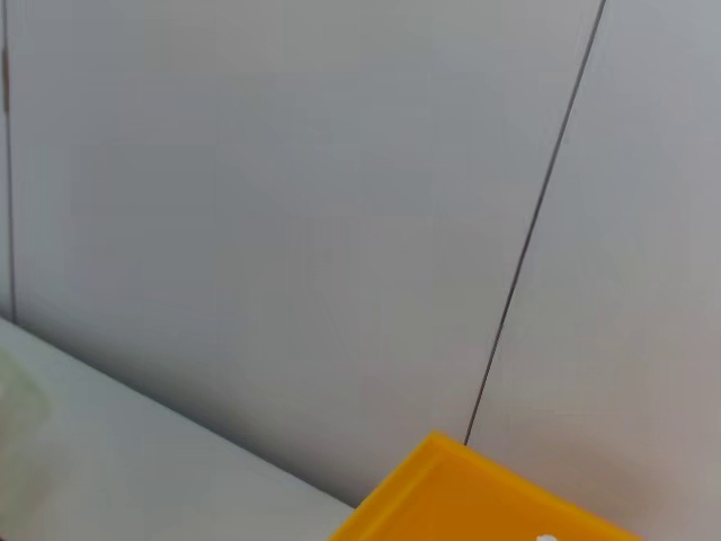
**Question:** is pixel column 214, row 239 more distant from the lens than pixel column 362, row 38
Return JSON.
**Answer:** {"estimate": true}

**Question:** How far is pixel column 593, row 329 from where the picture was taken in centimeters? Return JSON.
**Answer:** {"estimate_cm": 35.9}

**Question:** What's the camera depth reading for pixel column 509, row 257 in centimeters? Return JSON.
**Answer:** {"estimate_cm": 37.0}

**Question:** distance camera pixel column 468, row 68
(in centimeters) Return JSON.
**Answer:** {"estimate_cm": 34.9}

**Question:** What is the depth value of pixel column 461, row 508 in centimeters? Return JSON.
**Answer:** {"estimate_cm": 32.3}

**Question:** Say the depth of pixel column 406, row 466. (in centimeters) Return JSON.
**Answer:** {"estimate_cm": 30.9}

